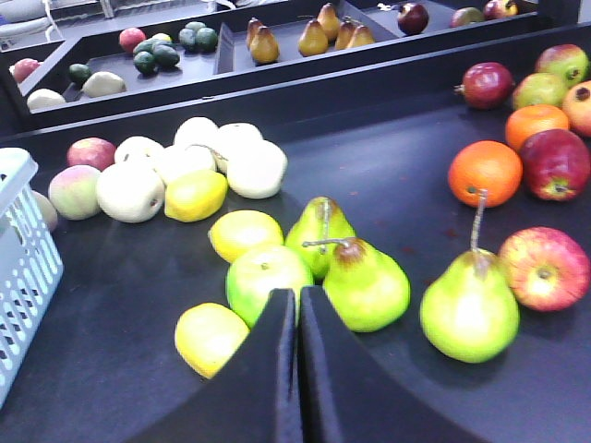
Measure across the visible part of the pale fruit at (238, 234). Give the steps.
Physical size: about 7.6 cm
Endpoints: (212, 244), (276, 220)
Size in pixels = sqrt((276 - 212)^2 + (244 - 220)^2) = 68 px
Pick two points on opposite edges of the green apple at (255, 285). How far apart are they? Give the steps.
Physical size: about 7.8 cm
Endpoints: (227, 297), (307, 265)
Size in pixels = sqrt((307 - 227)^2 + (297 - 265)^2) = 86 px
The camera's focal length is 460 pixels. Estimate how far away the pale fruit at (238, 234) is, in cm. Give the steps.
Distance = focal length * physical size / size in pixels = 460 * 7.6 / 68 = 51.4 cm
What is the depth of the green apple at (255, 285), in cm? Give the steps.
Distance = focal length * physical size / size in pixels = 460 * 7.8 / 86 = 41.7 cm
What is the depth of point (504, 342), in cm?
35.7
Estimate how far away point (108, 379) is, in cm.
41.9
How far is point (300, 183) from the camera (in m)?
0.669
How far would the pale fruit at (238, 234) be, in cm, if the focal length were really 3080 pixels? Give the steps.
Distance = focal length * physical size / size in pixels = 3080 * 7.6 / 68 = 344.2 cm
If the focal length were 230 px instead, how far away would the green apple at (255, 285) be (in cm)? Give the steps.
Distance = focal length * physical size / size in pixels = 230 * 7.8 / 86 = 20.9 cm
